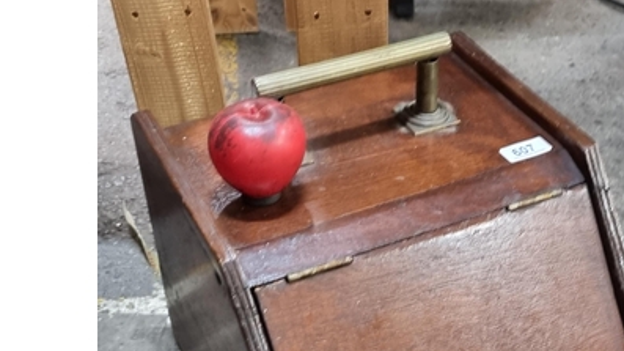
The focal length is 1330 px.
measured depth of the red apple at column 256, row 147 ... 958 mm
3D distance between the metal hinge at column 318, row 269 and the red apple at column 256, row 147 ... 99 mm
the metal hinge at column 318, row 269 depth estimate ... 969 mm
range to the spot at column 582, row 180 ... 1034 mm
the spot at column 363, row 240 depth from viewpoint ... 984 mm
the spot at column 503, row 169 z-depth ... 1032 mm
